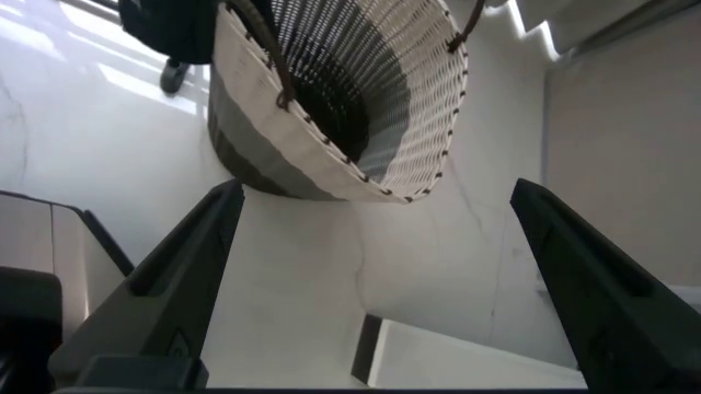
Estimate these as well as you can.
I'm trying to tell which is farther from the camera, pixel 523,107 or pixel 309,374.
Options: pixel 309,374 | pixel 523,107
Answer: pixel 523,107
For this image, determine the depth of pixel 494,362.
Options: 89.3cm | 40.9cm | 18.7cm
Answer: 89.3cm
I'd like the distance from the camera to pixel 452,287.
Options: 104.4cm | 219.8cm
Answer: 104.4cm
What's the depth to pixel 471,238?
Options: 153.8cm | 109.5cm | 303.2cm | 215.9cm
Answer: 109.5cm
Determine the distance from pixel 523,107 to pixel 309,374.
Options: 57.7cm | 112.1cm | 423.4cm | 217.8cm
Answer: 112.1cm
